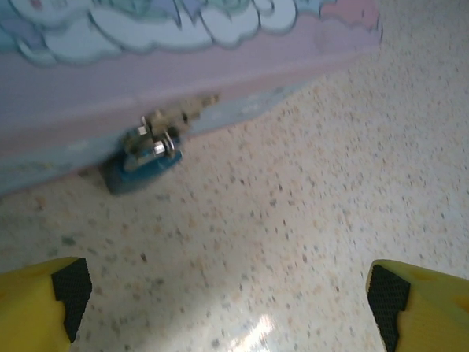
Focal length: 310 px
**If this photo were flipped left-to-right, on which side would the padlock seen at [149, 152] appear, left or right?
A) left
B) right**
B

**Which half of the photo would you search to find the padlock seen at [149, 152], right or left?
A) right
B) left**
B

